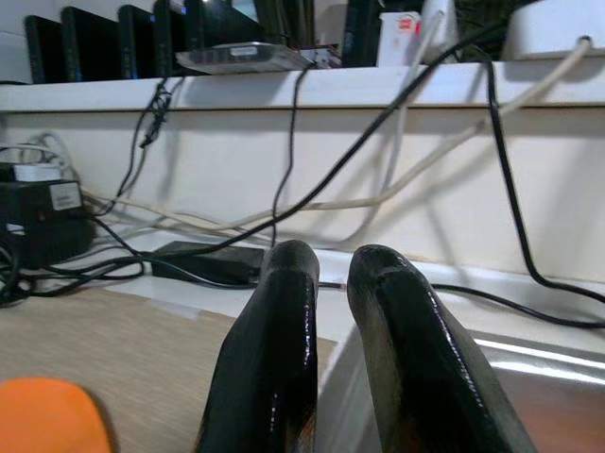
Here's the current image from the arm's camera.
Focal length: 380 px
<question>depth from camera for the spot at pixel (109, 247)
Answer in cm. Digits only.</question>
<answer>50.2</answer>
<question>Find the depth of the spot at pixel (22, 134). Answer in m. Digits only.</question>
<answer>0.623</answer>
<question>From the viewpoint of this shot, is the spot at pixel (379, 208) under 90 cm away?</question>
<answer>Yes</answer>
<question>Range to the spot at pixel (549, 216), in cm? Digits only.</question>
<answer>37.1</answer>
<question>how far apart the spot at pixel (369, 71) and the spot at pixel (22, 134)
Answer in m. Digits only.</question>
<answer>0.588</answer>
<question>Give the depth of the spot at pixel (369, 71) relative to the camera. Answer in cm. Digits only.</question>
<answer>37.2</answer>
